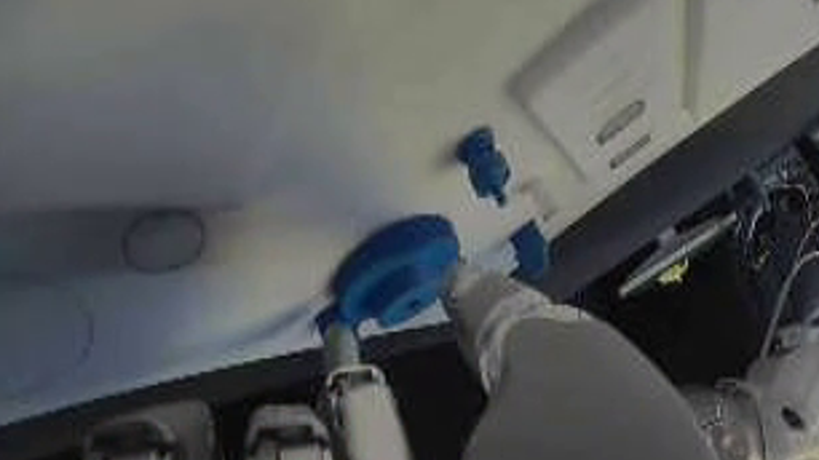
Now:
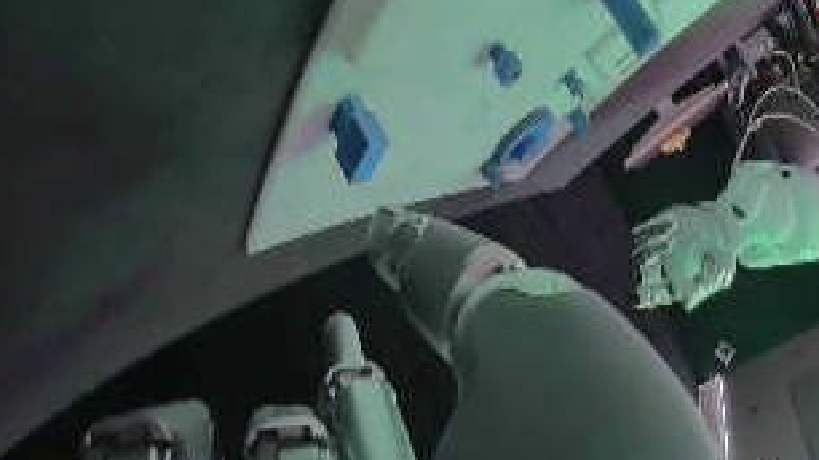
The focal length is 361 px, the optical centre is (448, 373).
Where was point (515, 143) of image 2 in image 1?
[358, 287]
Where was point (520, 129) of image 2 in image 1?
[365, 261]
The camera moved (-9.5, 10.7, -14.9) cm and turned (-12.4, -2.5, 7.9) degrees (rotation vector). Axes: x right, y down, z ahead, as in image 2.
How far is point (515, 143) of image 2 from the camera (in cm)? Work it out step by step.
Same point in image 1: (358, 287)
Lens distortion: too large to triangulate
Estimated depth ≈ 28.7 cm
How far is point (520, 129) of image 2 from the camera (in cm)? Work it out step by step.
Same point in image 1: (365, 261)
Lens distortion: too large to triangulate
Estimated depth ≈ 27.7 cm
